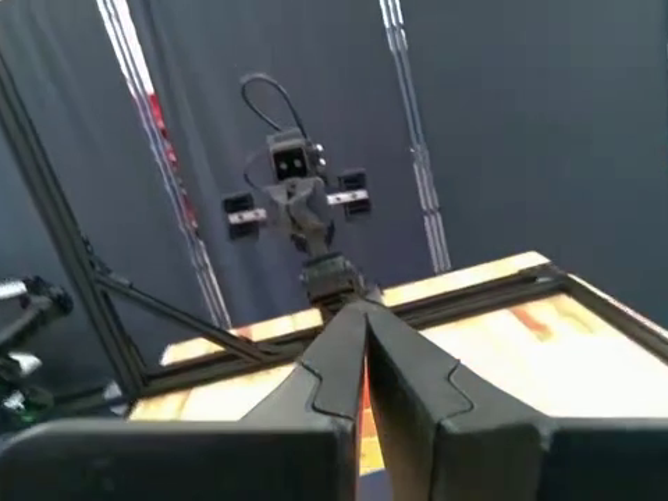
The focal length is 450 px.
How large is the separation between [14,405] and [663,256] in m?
1.848

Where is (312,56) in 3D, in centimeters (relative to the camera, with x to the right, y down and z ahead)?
(-6.1, -54.0, 125.4)

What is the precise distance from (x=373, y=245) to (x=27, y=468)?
1430 millimetres

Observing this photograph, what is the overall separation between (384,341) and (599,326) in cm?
65.1

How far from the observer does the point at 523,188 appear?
1421 mm

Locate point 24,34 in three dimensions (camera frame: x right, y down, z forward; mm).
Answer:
(-834, -583, 1188)

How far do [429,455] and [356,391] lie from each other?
0.044ft

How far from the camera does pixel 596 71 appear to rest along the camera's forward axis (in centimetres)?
132.1

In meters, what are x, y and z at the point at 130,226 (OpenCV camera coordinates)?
(-0.630, -0.075, 1.378)

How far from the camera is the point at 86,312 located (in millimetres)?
674

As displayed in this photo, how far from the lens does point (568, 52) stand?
129.9 centimetres

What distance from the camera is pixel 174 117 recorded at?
1274 mm

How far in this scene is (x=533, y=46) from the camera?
4.225 feet

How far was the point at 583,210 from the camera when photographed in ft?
4.776

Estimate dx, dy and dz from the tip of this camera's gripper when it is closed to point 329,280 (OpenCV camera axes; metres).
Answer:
(-0.016, 0.027, 0.588)

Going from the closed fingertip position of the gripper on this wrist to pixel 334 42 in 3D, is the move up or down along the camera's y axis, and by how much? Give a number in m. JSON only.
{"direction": "up", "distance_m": 0.593}

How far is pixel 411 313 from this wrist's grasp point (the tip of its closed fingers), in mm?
684

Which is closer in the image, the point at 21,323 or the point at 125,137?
the point at 21,323

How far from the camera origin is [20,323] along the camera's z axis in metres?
0.900

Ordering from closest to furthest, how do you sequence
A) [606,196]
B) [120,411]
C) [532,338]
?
[532,338] < [120,411] < [606,196]

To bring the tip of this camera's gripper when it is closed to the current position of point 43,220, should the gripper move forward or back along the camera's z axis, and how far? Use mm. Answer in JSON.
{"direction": "forward", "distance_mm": 498}

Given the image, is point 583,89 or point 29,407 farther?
point 583,89

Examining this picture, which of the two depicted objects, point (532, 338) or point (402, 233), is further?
point (402, 233)

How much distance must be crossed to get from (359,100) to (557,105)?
0.588 m

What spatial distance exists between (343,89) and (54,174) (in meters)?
0.869

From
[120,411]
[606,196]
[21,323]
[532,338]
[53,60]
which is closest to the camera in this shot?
[532,338]

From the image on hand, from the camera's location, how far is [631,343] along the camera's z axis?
57.7 centimetres
